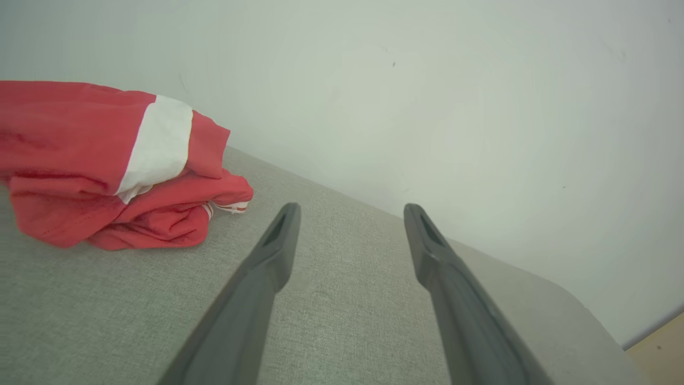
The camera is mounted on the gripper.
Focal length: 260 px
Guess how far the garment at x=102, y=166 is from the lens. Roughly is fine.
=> 183 mm from the camera.
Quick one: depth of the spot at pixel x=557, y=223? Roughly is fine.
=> It's about 725 mm away.
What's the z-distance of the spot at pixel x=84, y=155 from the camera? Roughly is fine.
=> It's about 180 mm away.
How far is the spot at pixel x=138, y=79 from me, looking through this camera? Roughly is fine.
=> 559 mm.
